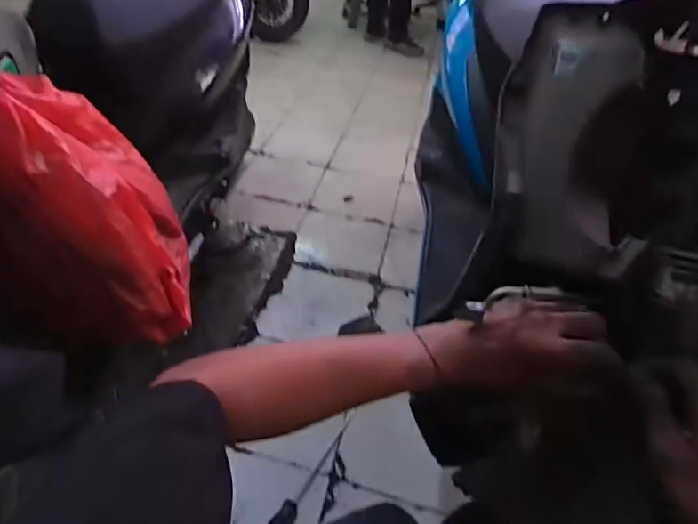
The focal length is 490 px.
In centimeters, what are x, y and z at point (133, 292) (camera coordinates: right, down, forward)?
(-27.5, 3.8, 60.9)

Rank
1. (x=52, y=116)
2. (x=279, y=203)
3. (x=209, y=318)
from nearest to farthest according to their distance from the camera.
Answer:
(x=52, y=116) → (x=209, y=318) → (x=279, y=203)

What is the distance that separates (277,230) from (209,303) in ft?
1.355

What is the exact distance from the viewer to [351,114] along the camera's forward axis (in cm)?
225.6

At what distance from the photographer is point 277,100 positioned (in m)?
2.331

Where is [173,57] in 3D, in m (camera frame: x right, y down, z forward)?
(-0.379, -0.443, 1.005)

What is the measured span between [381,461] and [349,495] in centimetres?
10.2

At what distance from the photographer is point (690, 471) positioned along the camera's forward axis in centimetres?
40.8

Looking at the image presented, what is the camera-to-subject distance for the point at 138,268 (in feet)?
1.996

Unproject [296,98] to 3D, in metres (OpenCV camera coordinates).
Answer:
(-0.262, -0.814, 2.383)

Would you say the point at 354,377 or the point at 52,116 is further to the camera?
the point at 52,116

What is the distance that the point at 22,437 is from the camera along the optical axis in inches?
20.94

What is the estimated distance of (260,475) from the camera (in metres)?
1.013

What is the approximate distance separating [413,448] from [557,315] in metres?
0.744

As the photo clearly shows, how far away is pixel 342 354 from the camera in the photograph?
483 millimetres

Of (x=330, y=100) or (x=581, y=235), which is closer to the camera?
(x=581, y=235)

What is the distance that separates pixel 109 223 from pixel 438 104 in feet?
2.897

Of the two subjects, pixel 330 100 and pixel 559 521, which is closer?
pixel 559 521

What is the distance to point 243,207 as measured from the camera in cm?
165.7

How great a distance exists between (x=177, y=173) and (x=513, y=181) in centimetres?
76.7

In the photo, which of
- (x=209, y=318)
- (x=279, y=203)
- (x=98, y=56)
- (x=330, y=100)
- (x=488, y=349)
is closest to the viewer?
(x=488, y=349)

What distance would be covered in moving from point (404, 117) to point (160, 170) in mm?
1421

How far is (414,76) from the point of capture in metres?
2.561
